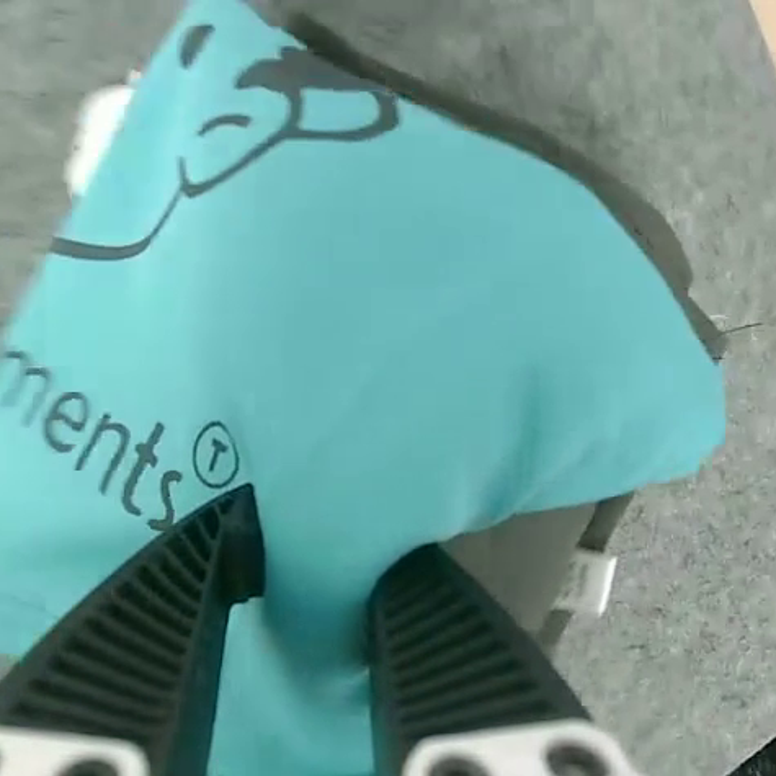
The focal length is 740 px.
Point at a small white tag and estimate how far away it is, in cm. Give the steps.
Pixel: (588, 579)
Endpoints: (578, 614), (594, 552)
Size in the image = √((594 - 578)² + (614 - 552)²) = 64 px
Actual size ≈ 2.5 cm
Distance = focal length · actual size / size in the image = 740 · 2.5 / 64 = 28.9 cm
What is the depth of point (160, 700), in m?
0.084
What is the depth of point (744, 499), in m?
0.293
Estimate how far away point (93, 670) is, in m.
0.087
